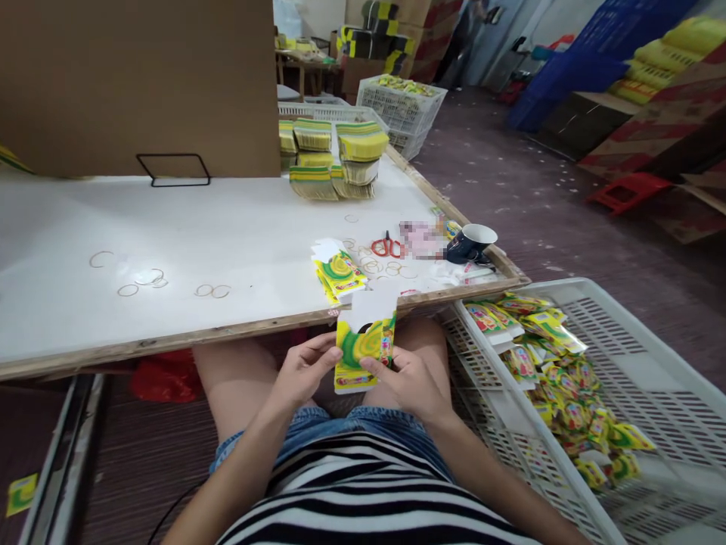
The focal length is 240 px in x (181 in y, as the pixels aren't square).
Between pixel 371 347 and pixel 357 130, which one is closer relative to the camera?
pixel 371 347

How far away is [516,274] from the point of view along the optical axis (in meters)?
0.590

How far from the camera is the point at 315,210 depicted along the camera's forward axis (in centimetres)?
64.2

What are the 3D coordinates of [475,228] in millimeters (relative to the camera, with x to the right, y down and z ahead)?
(240, -124, 555)

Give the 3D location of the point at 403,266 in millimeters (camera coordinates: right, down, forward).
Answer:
(90, -18, 565)

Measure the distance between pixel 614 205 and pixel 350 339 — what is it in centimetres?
298.0

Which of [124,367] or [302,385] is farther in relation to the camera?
[124,367]

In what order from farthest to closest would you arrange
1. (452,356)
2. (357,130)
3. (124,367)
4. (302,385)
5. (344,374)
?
(124,367), (452,356), (357,130), (344,374), (302,385)

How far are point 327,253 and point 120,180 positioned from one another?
644 mm

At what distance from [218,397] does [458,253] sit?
1.994 feet

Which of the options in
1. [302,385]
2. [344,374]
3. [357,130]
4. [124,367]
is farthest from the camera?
[124,367]

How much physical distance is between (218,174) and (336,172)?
1.111 ft

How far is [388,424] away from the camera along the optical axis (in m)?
0.400

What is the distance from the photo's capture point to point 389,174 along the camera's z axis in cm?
81.1

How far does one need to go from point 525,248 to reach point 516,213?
1.511ft

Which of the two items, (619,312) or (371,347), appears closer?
(371,347)

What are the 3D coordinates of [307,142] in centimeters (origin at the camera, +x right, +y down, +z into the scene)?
(-16.0, -48.6, 67.8)

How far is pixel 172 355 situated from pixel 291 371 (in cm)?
80.1

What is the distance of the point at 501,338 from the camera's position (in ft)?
1.786

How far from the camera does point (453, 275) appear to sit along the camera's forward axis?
0.557 m

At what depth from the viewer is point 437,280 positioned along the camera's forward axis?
55.1 centimetres

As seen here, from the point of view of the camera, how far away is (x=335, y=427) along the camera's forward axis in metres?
0.376

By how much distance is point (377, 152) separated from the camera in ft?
1.791
